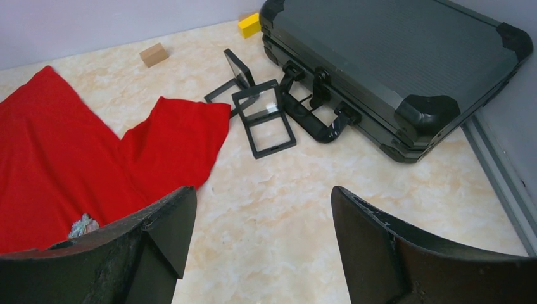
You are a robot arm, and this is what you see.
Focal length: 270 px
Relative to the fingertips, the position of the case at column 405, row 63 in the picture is higher.
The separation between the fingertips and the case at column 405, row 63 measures 28.9 centimetres.
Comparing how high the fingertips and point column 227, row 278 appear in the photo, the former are higher.
